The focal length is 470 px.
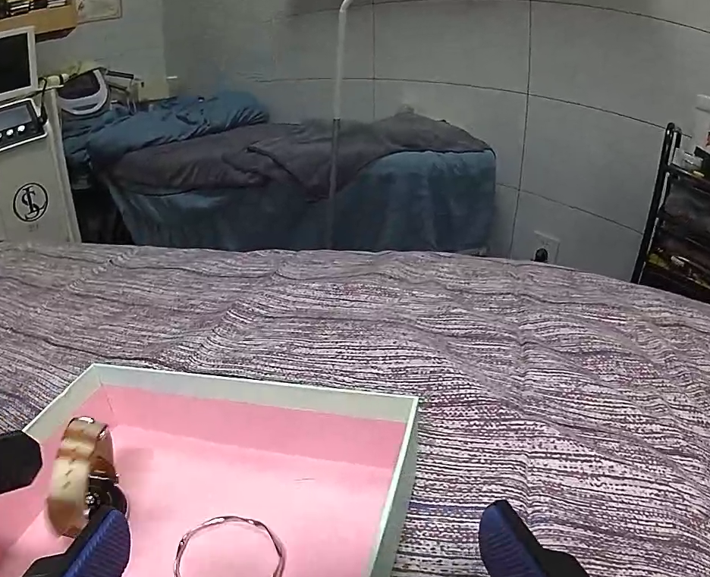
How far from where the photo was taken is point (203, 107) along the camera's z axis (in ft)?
5.95

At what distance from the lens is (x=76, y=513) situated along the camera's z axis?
0.15m

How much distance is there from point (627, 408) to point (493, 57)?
1.29 metres

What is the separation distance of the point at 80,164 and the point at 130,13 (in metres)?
1.48

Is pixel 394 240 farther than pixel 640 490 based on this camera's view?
Yes

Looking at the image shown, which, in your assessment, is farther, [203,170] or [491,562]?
[203,170]

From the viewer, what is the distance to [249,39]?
6.530 feet

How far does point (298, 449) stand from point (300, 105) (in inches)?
74.74

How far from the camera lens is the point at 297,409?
0.733 feet

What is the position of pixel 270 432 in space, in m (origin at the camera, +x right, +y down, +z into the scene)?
(-0.044, 0.076, 0.235)

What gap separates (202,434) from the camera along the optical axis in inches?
9.81

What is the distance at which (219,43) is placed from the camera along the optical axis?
2.15 meters

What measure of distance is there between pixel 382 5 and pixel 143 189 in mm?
1056

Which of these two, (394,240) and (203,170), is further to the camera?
(203,170)

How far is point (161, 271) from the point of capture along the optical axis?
1.643ft

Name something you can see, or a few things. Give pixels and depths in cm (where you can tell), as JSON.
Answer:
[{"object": "beige strap", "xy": [80, 481], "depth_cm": 15.9}, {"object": "thin silver bangle", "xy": [230, 562]}, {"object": "grey-purple woven cover", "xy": [609, 397], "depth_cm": 26.1}]

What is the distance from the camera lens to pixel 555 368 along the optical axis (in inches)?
11.40

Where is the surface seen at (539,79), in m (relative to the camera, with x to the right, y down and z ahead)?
(0.534, -0.619, 1.176)
